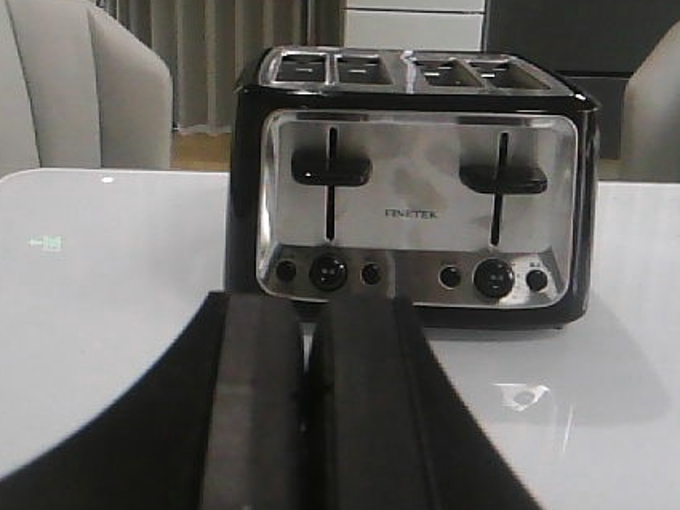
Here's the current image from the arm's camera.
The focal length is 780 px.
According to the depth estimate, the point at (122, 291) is 62 centimetres from the camera.
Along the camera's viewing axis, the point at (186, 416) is 9 centimetres out.
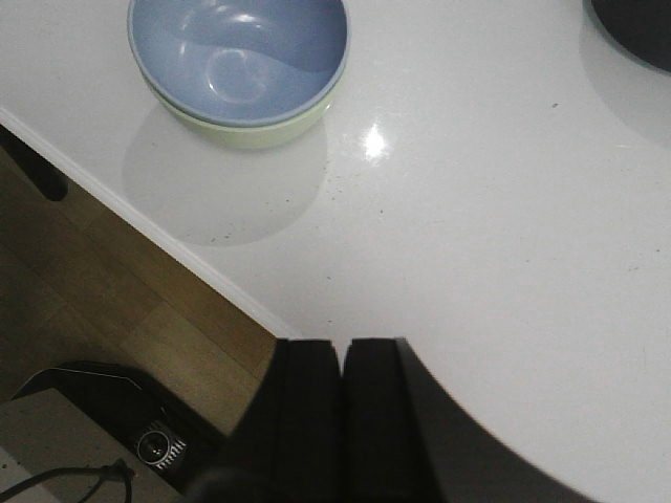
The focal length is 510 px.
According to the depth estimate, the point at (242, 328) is 118 centimetres from the camera.
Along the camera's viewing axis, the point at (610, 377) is 33 centimetres out.
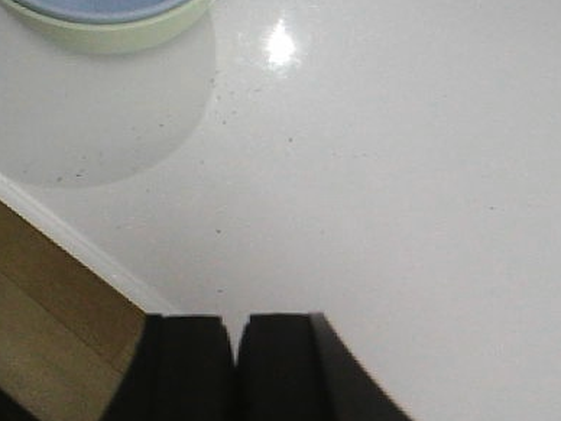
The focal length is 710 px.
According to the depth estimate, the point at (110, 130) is 35 centimetres from the camera.
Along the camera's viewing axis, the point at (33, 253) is 117 centimetres out.
